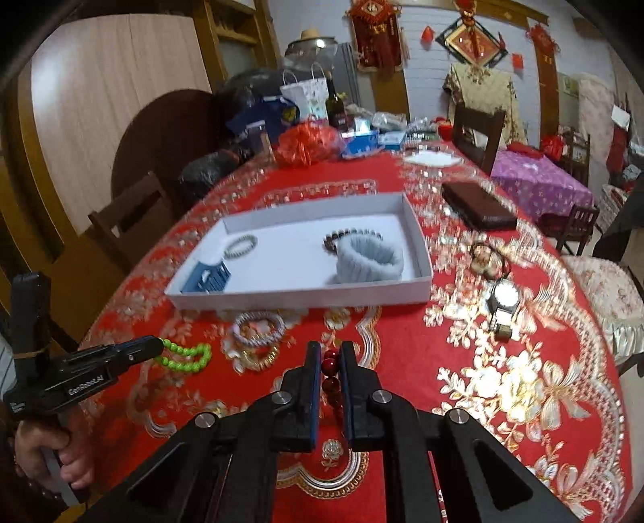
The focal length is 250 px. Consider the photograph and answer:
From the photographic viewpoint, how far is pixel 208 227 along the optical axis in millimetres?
518

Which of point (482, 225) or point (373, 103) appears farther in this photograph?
point (373, 103)

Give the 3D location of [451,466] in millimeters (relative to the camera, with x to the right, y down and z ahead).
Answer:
(35, 49, 47)

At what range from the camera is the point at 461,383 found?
0.17 meters

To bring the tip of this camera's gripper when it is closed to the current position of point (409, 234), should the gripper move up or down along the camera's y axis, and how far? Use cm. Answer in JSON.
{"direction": "up", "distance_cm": 11.0}

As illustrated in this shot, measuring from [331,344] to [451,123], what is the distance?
9.271 ft

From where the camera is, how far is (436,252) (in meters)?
0.30

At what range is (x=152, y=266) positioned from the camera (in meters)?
0.45

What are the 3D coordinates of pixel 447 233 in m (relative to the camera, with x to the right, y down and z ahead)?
(0.181, -0.077, 0.327)

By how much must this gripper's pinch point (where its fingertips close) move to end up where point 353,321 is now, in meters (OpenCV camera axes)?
(0.029, -0.001, 0.119)

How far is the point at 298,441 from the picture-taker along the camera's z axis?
0.06 meters

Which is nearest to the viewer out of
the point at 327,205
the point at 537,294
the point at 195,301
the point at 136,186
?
the point at 537,294

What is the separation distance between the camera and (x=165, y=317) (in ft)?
1.02

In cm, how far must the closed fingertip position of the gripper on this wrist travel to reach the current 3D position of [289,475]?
11.2

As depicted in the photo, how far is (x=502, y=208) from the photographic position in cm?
32.0

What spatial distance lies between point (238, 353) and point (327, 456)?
140 millimetres

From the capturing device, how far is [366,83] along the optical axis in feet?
6.45

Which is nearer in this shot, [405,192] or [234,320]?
[234,320]

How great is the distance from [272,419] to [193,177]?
3.461ft

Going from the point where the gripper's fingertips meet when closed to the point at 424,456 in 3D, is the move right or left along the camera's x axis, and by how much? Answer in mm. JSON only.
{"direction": "right", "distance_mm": 24}

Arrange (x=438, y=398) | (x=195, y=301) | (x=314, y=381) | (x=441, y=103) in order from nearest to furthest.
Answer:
(x=314, y=381)
(x=438, y=398)
(x=195, y=301)
(x=441, y=103)

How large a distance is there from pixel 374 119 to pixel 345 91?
102.6 cm

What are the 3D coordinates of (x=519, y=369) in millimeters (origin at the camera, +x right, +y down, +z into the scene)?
(175, 75, 163)

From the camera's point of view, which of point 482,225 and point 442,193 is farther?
point 442,193

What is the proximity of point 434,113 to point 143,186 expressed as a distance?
2.79 metres

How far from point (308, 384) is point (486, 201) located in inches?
16.64

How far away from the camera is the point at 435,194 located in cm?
42.5
